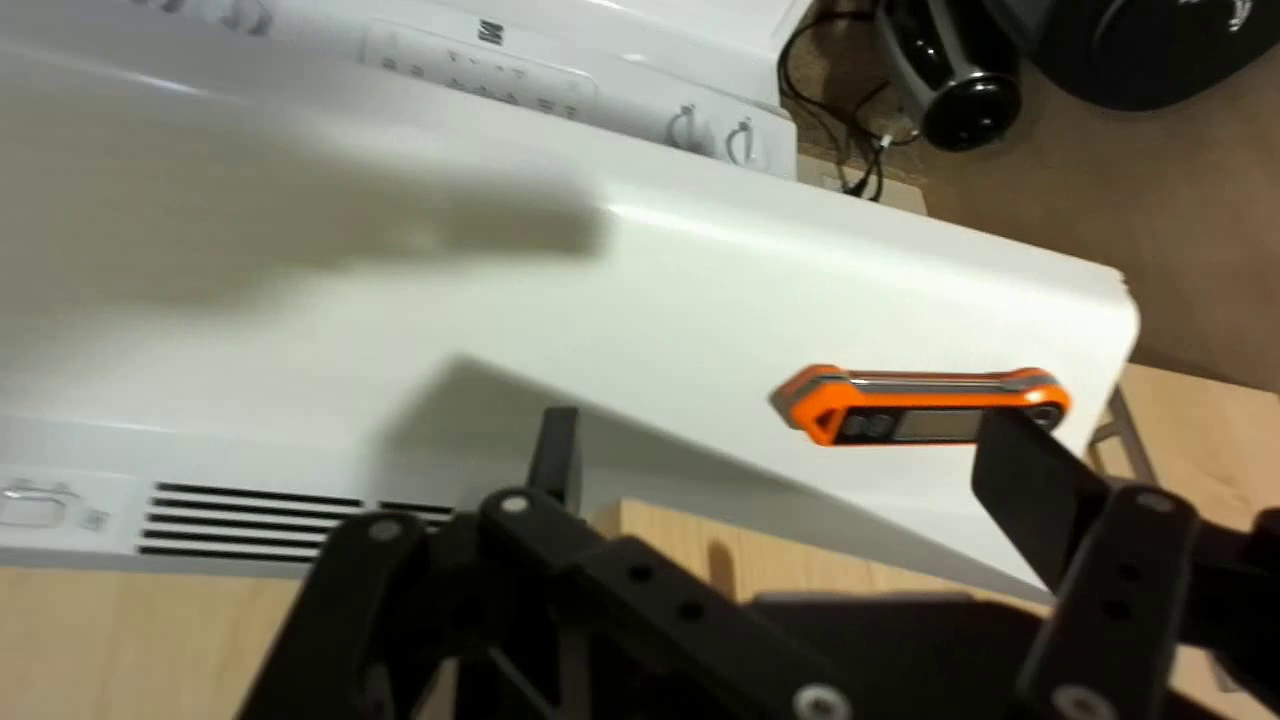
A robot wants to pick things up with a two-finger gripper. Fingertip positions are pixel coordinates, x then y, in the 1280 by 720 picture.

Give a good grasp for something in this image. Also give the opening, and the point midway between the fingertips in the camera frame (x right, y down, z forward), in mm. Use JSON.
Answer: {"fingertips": [[924, 452], [978, 337]], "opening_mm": 82, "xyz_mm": [160, 20, 385]}

